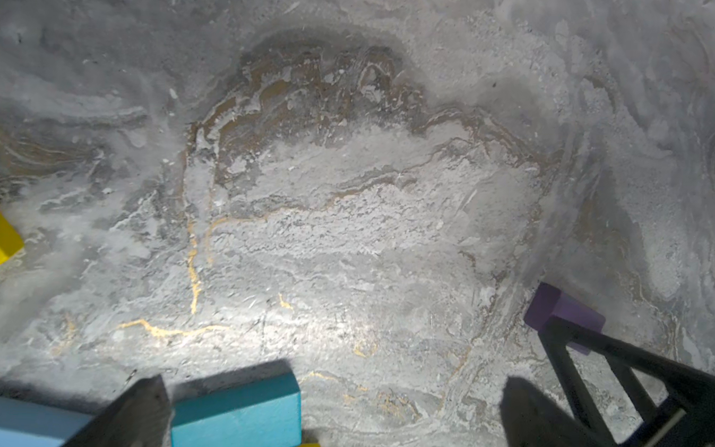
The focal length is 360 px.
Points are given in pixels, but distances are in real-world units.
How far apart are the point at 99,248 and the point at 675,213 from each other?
400 millimetres

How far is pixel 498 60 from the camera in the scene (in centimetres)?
19.8

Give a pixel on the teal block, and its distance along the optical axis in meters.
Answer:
(238, 426), 0.170 meters

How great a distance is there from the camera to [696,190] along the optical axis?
0.313m

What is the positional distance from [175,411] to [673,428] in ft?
0.763

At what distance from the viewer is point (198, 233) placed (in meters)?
0.153

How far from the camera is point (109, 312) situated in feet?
0.479

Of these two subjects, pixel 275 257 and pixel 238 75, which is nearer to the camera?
pixel 238 75

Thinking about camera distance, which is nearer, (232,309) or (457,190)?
(232,309)

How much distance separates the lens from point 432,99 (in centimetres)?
18.7

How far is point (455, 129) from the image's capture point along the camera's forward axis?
198 millimetres

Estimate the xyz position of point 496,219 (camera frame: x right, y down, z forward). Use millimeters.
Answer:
(85, -3, 227)

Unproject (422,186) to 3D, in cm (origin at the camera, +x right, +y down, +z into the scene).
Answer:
(3.5, -2.0, 19.7)

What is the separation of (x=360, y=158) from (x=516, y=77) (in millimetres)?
106

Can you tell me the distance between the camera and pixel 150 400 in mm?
89

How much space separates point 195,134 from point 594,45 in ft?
0.791

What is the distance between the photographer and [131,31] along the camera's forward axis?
0.125 m

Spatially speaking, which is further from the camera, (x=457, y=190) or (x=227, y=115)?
(x=457, y=190)
